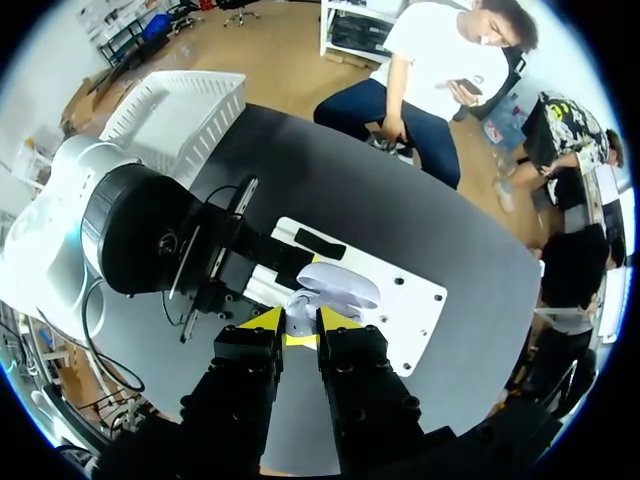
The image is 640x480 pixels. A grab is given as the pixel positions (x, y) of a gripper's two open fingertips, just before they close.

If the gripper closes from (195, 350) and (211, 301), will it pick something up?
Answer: Yes

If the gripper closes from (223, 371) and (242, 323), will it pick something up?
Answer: No

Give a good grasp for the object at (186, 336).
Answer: [[189, 319], [216, 335]]

